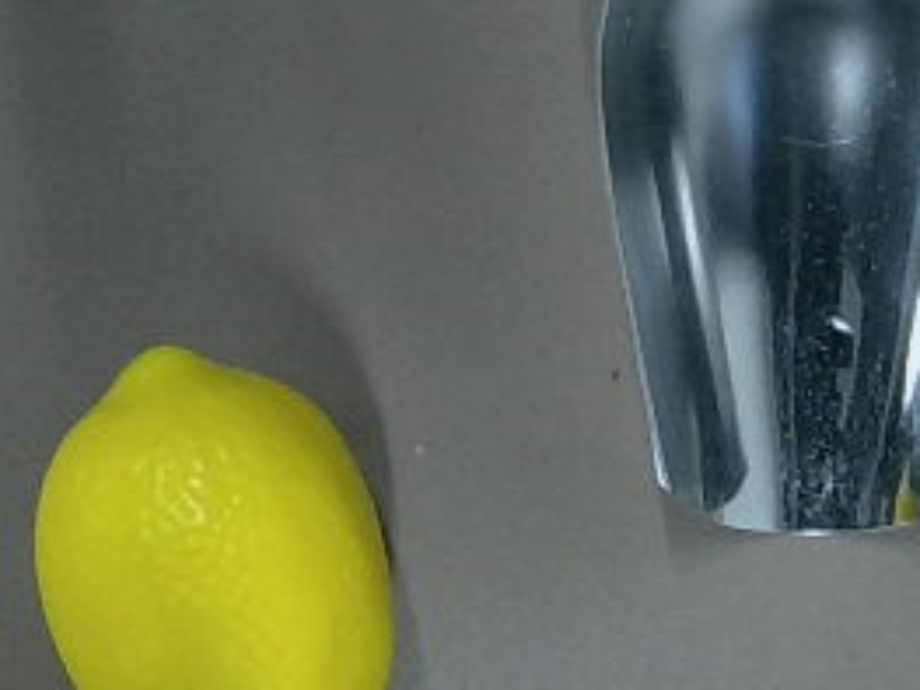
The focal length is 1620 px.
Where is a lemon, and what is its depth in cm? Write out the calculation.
Position in the image: (211, 555)
Endpoints: (35, 519), (394, 639)
Size in pixels = √((394 − 35)² + (639 − 519)²) = 379 px
Actual size ≈ 7.1 cm
Depth = focal length × actual size ÷ size in pixels = 1620 × 7.1 ÷ 379 = 30.3 cm
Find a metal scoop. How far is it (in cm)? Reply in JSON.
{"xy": [848, 15], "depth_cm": 30.9}
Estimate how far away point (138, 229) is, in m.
0.350
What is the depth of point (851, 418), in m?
0.334
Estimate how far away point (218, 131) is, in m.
0.349
